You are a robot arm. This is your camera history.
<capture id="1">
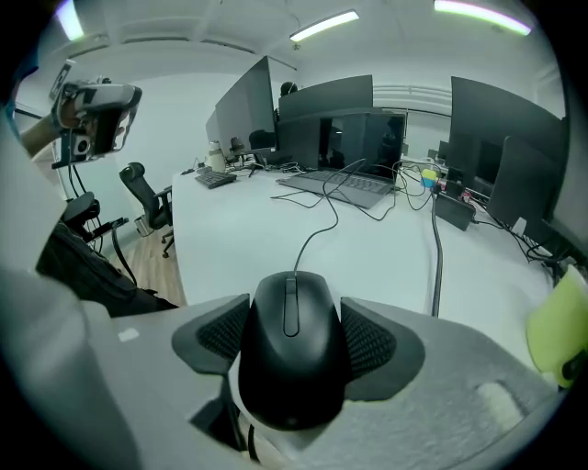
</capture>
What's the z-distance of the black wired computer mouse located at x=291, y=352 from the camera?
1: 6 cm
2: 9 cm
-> 1
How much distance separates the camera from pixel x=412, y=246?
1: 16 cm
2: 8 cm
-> 1
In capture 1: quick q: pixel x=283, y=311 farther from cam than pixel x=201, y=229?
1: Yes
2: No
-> 2
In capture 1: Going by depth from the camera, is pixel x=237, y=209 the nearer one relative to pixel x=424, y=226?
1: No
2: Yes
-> 1
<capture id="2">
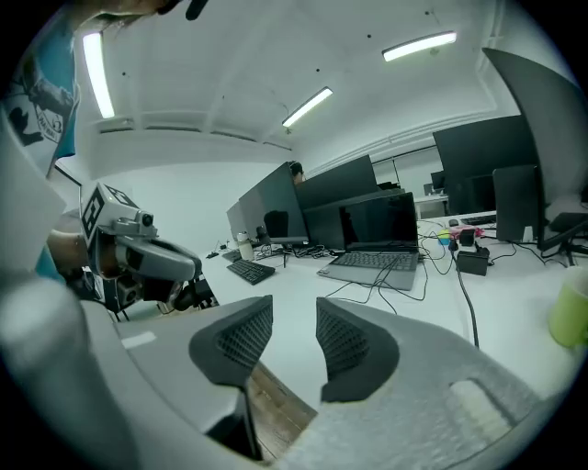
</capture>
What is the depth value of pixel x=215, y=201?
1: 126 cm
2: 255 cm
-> 2
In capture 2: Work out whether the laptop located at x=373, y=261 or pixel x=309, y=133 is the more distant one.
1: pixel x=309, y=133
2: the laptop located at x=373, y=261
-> 1
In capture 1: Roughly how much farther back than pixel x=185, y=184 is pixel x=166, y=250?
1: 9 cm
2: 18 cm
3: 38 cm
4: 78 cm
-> 4
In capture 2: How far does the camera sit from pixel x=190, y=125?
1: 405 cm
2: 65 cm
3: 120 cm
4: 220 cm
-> 4
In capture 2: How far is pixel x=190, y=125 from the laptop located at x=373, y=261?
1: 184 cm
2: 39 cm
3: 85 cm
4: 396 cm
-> 4
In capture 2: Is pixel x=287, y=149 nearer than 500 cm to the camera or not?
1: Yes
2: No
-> 1
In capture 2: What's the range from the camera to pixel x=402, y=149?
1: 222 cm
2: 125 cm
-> 1
